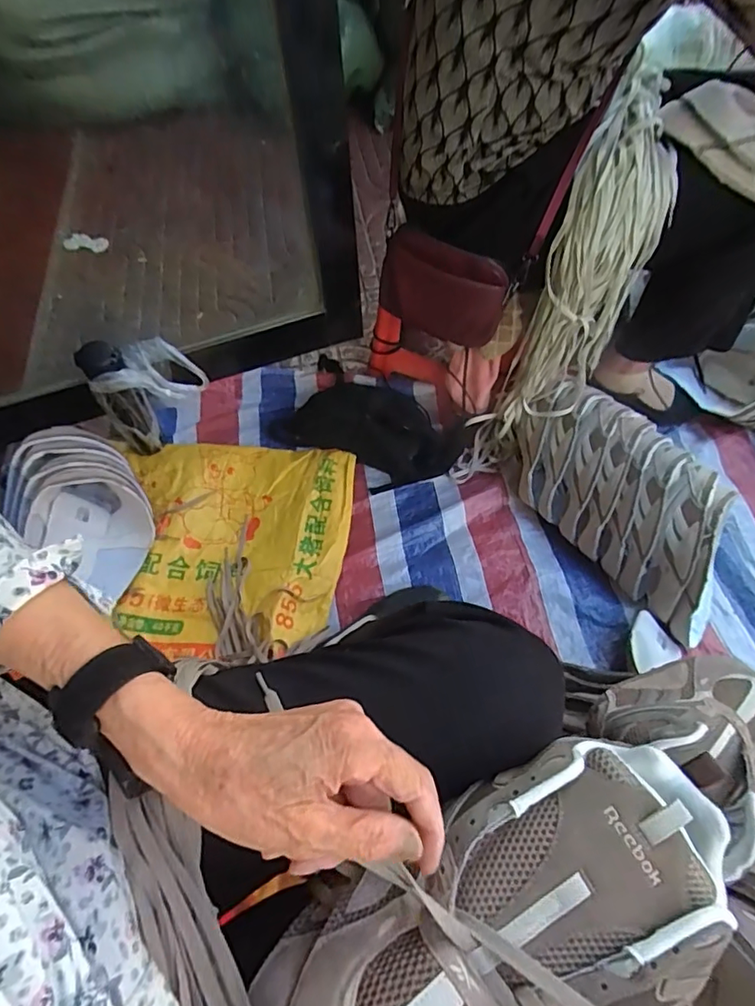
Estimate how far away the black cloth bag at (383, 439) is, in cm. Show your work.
Edge pixels: (270, 426), (470, 435)
True size ≈ 36.4 cm
Apparent size = √((470 − 270)² + (435 − 426)²) = 200 px
Focal length ≈ 530 px
Depth = focal length × true size / apparent size = 530 × 36.4 / 200 = 96.5 cm
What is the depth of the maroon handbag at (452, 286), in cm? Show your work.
Edge pixels: (383, 265), (502, 315)
True size ≈ 19.1 cm
Apparent size = √((502 − 383)² + (315 − 265)²) = 129 px
Depth = focal length × true size / apparent size = 530 × 19.1 / 129 = 78.5 cm
